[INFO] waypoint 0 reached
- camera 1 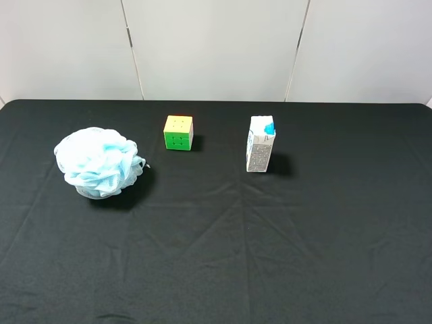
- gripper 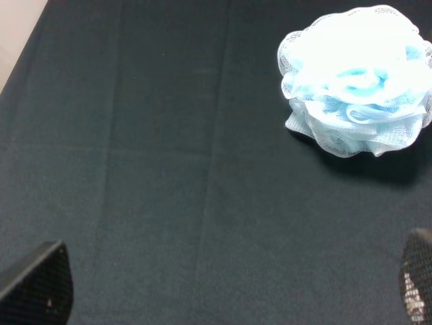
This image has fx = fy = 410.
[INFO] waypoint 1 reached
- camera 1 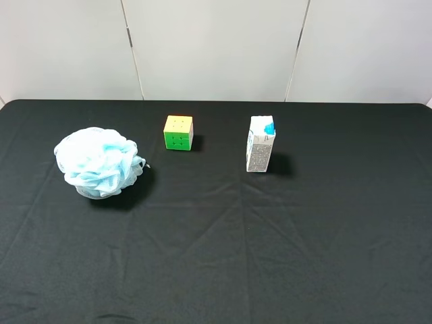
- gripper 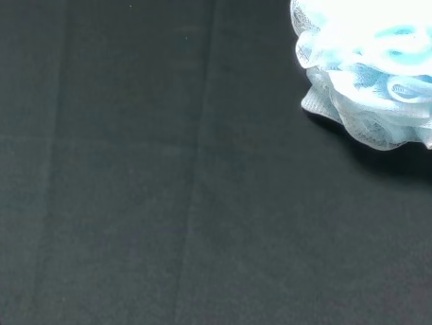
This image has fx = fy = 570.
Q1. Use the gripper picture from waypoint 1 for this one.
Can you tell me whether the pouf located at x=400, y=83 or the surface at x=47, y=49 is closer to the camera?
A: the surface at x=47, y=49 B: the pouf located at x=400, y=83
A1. B

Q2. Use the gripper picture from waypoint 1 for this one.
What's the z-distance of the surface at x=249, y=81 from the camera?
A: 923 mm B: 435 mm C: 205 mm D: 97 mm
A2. B

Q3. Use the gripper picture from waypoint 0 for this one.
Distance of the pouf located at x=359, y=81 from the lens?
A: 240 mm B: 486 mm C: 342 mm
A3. C

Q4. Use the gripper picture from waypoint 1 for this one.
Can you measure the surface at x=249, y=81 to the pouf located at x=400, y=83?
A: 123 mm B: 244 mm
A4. A

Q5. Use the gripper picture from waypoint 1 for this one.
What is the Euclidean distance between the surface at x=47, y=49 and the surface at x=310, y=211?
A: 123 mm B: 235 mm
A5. B

